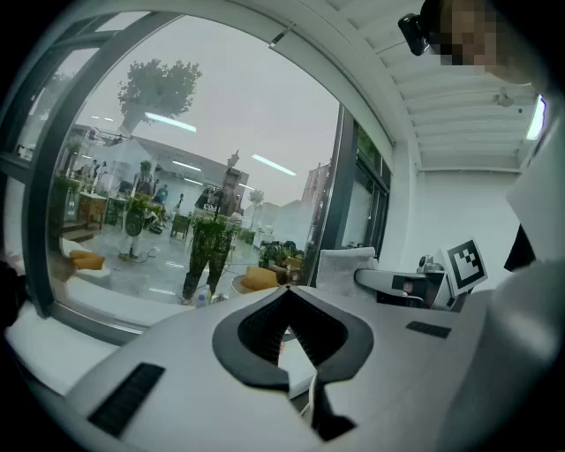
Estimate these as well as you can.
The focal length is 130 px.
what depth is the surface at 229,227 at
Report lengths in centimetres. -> 74 cm
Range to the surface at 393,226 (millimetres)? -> 1272 mm
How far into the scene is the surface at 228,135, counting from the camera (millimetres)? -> 675 mm
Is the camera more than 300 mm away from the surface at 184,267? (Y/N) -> Y
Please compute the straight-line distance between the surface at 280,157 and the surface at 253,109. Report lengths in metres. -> 0.38 m
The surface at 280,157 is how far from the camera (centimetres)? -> 87 cm
